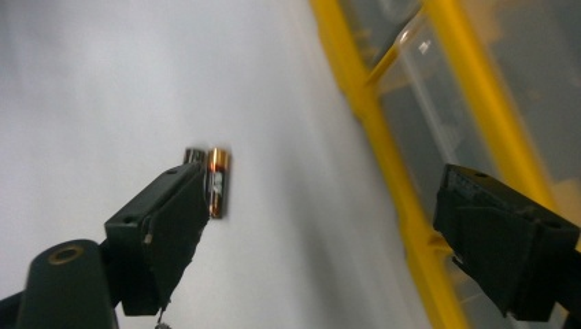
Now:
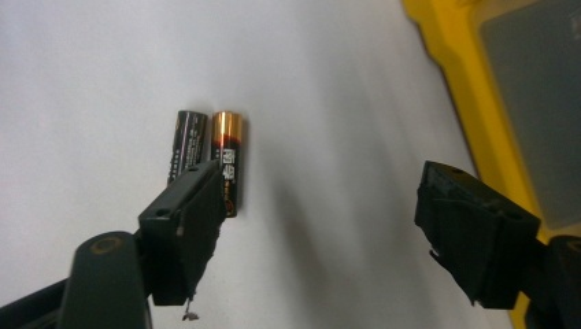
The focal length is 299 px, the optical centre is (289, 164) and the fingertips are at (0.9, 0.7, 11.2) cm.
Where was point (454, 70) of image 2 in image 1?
[366, 123]
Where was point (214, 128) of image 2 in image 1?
[209, 160]
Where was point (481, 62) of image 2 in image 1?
[381, 118]
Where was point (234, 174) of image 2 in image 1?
[221, 190]
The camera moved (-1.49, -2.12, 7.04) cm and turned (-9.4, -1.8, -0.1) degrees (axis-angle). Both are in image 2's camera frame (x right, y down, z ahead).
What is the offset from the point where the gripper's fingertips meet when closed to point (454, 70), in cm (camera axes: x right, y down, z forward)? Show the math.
Same point in image 1: (366, 123)
Lens distortion: small
With the camera's turn undone = (366, 123) rotated by (9.4, 1.8, 0.1) degrees = (379, 71)
Shift in x = 379 - 454 = -75 px
Pixels from centre = 379 - 289 = 90 px
Depth = (focal length * move right - pixels from centre * move ahead) / shift = (299 * (-1.49) - 90 * 7.04) / (-75) = (-445.51 - 633.6) / (-75) = -1079.11 / (-75) = 14.4 cm
Right of the camera = (x - centre x) * depth / focal length = (454 - 289) * 14.4 / 299 = 7.9 cm
Down from the camera = (y - centre y) * depth / focal length = (70 - 164) * 14.4 / 299 = -4.5 cm
Offset = (right, down, depth) - fingertips = (7.9, -4.5, 14.4) - (0.9, 0.7, 11.2) = (7.0, -5.2, 3.2) cm
Would closing now pinch that exact spot? no
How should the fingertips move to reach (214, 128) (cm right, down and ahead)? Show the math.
Same point in image 1: (209, 160)
Lens distortion: small
With the camera's turn undone = (209, 160) rotated by (9.4, 1.8, 0.1) degrees = (218, 110)
Shift in y = 110 - 128 = -18 px
Pixels from centre = 110 - 164 = -54 px
Depth = (focal length * move down - pixels from centre * move ahead) / shift = (299 * (-2.12) - (-54) * 7.04) / (-18) = (-633.88 - (-380.16)) / (-18) = -253.72 / (-18) = 14.1 cm
Right of the camera = (x - centre x) * depth / focal length = (214 - 289) * 14.1 / 299 = -3.5 cm
Down from the camera = (y - centre y) * depth / focal length = (128 - 164) * 14.1 / 299 = -1.7 cm
Offset = (right, down, depth) - fingertips = (-3.5, -1.7, 14.1) - (0.9, 0.7, 11.2) = (-4.4, -2.4, 2.9) cm
Would closing now pinch that exact spot? no
